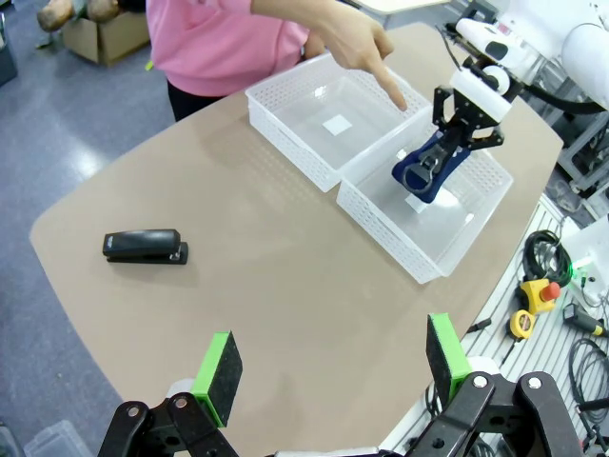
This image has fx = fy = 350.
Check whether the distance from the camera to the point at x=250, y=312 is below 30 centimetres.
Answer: No
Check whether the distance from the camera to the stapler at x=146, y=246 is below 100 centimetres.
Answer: Yes
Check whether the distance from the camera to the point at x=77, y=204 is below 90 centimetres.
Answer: Yes
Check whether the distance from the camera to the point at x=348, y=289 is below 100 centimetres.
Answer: Yes
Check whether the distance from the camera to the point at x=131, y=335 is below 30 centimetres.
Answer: No
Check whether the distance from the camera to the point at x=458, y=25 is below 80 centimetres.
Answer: Yes
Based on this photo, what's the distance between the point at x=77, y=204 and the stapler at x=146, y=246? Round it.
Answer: 18 centimetres
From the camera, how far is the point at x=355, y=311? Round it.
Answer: 48 centimetres
